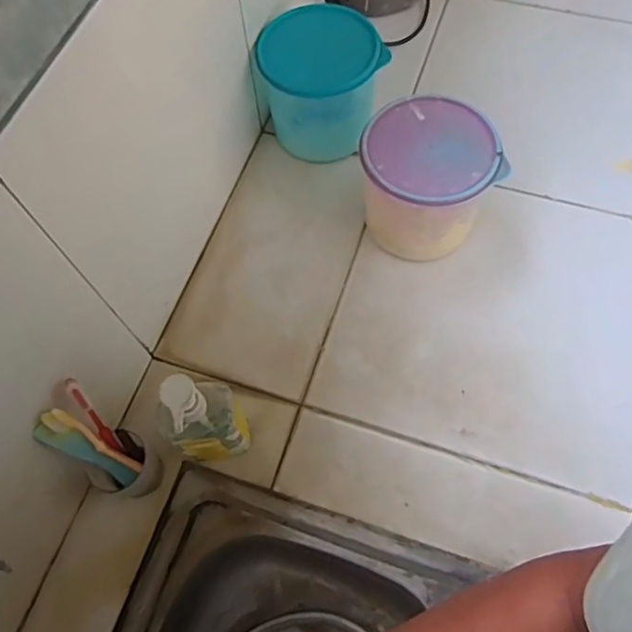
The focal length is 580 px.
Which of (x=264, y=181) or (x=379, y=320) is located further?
(x=264, y=181)

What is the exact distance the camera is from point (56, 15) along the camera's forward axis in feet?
1.369

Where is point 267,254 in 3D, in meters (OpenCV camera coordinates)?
(-0.066, -0.086, 0.796)

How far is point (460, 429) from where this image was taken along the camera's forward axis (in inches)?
26.94

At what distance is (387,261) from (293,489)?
0.320 meters

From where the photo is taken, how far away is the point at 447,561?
62.8 centimetres

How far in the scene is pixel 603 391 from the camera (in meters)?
0.709

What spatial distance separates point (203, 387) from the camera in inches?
23.76

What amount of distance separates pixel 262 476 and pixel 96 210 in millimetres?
382

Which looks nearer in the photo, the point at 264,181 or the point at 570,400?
the point at 570,400

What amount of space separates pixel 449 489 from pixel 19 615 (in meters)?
0.475

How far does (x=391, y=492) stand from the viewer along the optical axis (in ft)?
2.187

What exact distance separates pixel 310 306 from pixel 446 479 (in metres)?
0.274

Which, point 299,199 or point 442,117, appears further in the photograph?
point 299,199

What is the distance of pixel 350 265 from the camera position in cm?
78.9

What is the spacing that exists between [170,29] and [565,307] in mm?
654

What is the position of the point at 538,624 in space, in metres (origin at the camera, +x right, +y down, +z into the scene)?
(0.155, 0.213, 0.404)

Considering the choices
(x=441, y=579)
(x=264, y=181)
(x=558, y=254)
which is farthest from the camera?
(x=264, y=181)

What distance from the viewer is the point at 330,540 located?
64.4 cm

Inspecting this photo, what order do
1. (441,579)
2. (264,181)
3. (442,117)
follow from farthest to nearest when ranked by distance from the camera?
(264,181) > (442,117) > (441,579)

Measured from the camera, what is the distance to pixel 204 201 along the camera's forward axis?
33.14 inches

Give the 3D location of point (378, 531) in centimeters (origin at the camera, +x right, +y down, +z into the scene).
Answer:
(7.0, 23.8, 64.6)

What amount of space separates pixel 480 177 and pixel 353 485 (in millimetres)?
387
